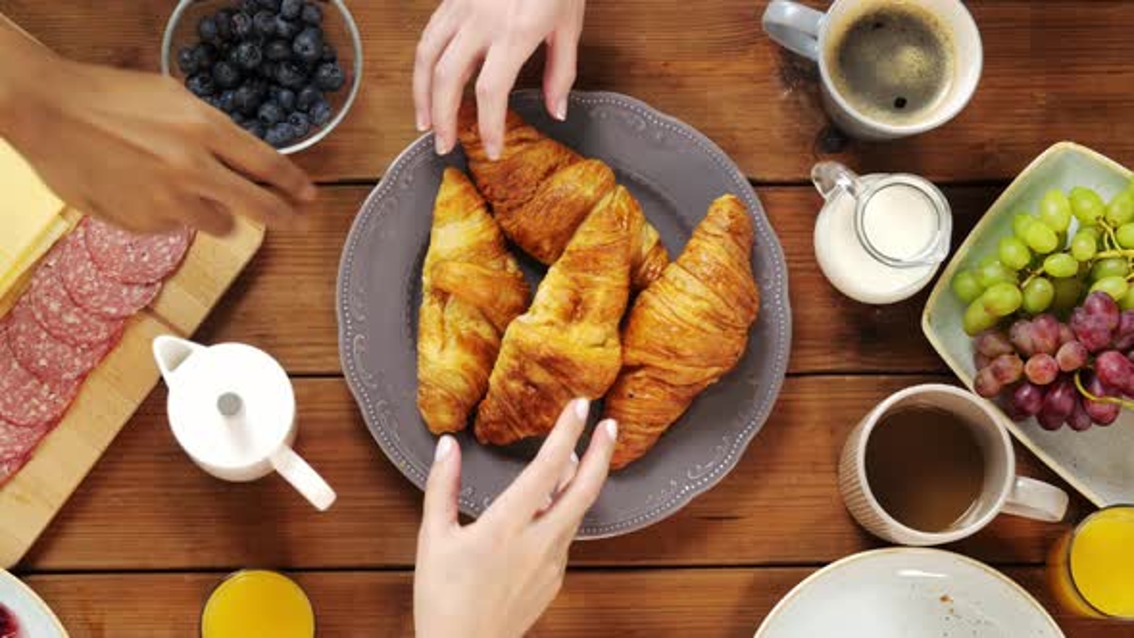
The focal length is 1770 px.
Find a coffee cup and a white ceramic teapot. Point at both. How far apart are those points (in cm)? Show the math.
Coffee cup: at (936, 469), depth ≈ 105.3 cm
White ceramic teapot: at (235, 414), depth ≈ 100.5 cm
Offset across the image ≈ 41.1 cm
Depth offset = 105.3 − 100.5 = 4.8 cm
Straight-line distance = √(offset across the image² + depth offset²) = √(41.1² + 4.8²) = 41.4 cm
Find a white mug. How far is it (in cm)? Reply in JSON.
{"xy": [994, 471], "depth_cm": 103.0}
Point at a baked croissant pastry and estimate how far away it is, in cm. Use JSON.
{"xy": [685, 329], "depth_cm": 101.3}
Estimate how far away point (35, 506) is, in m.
1.050
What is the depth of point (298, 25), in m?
1.041
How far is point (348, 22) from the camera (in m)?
1.063
